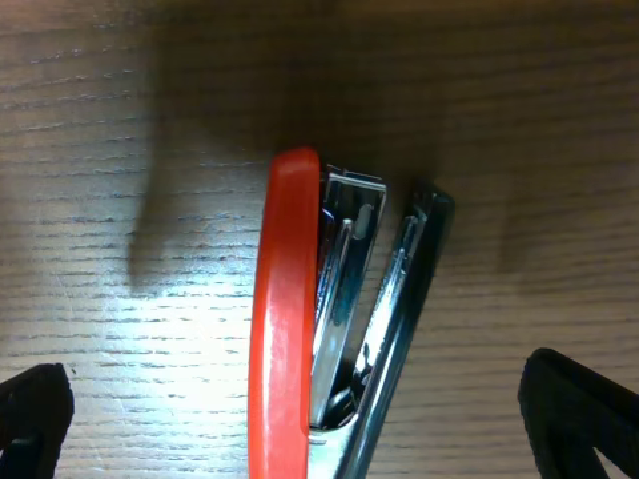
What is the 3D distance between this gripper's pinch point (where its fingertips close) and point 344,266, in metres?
0.032

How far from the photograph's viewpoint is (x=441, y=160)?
108 mm

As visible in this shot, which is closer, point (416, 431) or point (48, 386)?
point (48, 386)

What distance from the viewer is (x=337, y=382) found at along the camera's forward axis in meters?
0.117

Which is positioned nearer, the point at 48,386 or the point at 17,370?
the point at 48,386

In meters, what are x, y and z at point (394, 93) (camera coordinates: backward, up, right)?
(-0.102, 0.034, 0.017)

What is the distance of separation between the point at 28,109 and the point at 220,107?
47 mm

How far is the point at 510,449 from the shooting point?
141mm

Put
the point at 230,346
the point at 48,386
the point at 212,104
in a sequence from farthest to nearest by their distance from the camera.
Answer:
the point at 230,346 → the point at 212,104 → the point at 48,386

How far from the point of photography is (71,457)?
8.0 centimetres

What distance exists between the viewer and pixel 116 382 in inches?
5.01

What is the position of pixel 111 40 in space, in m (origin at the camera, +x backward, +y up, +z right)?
(-0.095, 0.046, -0.048)

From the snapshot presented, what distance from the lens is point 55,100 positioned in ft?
0.323

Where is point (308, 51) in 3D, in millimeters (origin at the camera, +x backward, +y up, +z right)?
(-98, 43, -3)

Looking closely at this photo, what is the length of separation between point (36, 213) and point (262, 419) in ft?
0.260

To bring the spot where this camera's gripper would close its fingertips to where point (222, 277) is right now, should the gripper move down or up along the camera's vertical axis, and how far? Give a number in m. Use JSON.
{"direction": "up", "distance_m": 0.024}

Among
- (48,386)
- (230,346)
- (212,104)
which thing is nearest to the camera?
(48,386)

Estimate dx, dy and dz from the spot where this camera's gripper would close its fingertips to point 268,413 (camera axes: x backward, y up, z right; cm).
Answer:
(-0.4, -0.6, -0.3)

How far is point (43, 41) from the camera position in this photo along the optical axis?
0.094 metres

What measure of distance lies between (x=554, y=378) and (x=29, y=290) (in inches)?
5.11

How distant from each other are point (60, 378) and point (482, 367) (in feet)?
0.361

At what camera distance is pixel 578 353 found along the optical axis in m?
0.129

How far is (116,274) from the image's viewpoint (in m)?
0.115

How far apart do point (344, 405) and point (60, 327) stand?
0.277 ft

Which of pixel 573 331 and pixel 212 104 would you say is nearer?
pixel 212 104

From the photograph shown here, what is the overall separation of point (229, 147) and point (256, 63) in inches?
0.80

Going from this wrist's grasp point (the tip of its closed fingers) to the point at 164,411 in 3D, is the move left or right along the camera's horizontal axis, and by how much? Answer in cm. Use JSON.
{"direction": "left", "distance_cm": 4.0}
